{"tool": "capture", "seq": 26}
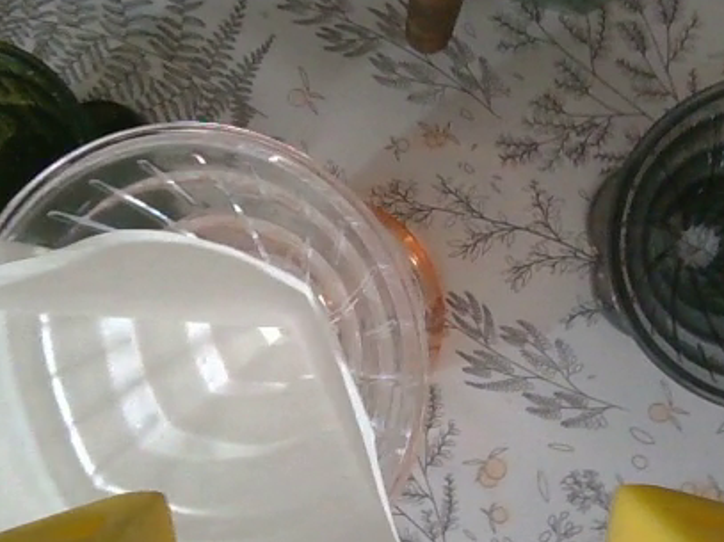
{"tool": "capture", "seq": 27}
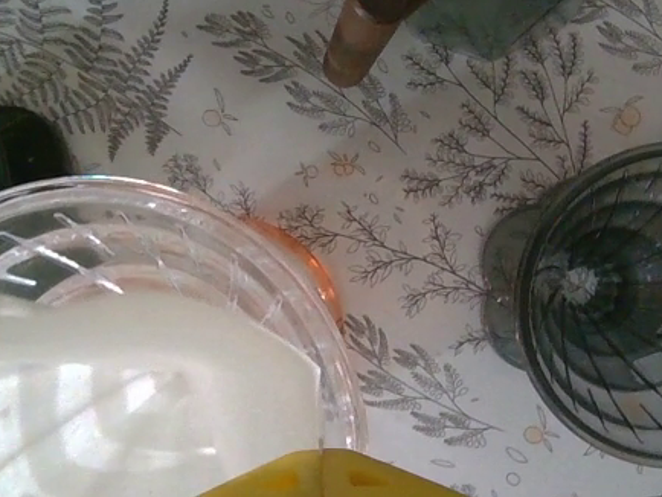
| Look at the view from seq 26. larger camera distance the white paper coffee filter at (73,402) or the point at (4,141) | The point at (4,141). |
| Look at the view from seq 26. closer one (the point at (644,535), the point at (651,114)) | The point at (644,535). |
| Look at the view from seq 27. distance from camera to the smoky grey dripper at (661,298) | 9.7 inches. |
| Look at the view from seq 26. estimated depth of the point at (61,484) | 6.5 inches. |
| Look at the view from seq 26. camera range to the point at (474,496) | 12.0 inches. |
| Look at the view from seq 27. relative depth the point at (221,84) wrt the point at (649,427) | 2.6 inches. |
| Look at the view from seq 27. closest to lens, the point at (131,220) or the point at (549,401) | The point at (131,220). |
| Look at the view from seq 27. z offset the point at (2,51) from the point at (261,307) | 5.9 inches. |
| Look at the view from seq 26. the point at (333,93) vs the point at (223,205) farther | The point at (333,93). |
